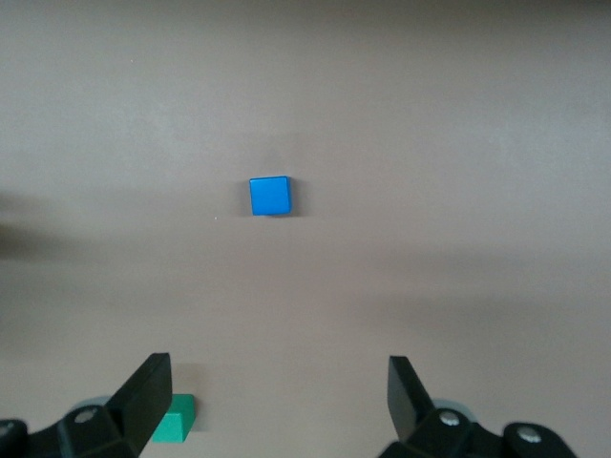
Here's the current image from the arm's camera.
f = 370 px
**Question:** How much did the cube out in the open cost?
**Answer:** I can't tell its price from a photo.

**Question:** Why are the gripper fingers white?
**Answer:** They aren't white; they're black.

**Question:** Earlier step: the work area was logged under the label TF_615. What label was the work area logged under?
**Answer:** TF_615

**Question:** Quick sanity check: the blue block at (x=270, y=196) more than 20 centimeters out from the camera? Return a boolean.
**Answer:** true

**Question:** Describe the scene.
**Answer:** A plain greyish surface is seen from above, with a blue cube out in the open and a teal block near the bottom left. Two black gripper fingers reach in from the bottom corners, the left one partly covering the teal block. Soft shadows fall across the surface.

